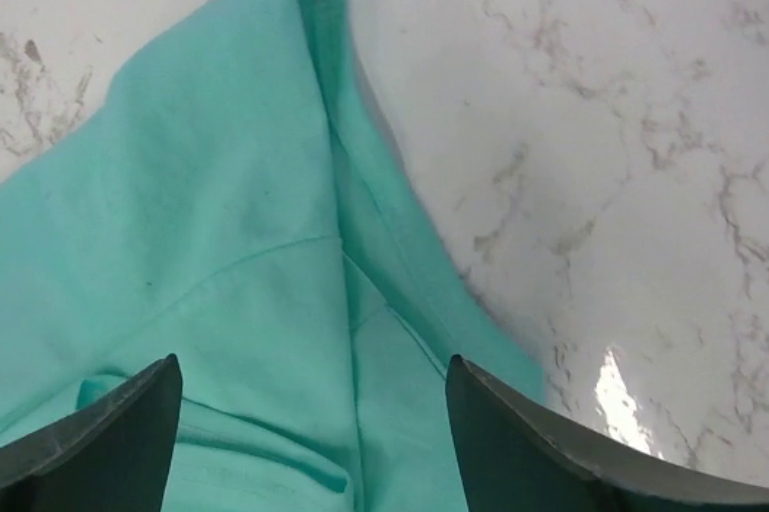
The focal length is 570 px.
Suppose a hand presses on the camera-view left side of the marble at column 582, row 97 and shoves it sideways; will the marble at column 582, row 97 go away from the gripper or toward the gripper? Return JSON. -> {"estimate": "away from the gripper"}
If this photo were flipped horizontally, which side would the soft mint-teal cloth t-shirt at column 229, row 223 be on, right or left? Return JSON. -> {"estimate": "right"}
